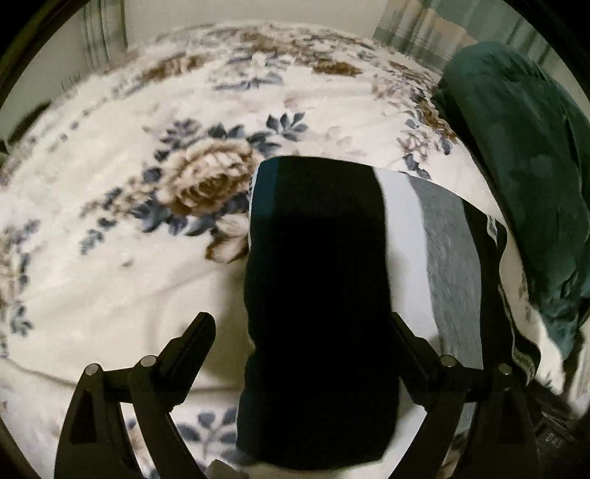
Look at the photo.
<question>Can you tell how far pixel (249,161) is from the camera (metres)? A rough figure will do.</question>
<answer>0.22 metres or so.</answer>
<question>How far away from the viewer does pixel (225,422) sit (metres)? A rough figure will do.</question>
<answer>The camera is 0.13 metres from pixel (225,422).</answer>
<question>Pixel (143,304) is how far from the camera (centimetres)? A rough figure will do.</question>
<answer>Estimated at 15 centimetres.</answer>
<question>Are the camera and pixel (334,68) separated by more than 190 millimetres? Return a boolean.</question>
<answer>true</answer>
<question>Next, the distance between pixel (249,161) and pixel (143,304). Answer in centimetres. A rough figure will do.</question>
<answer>The distance is about 17 centimetres.</answer>
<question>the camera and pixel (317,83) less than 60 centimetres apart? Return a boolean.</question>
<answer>true</answer>
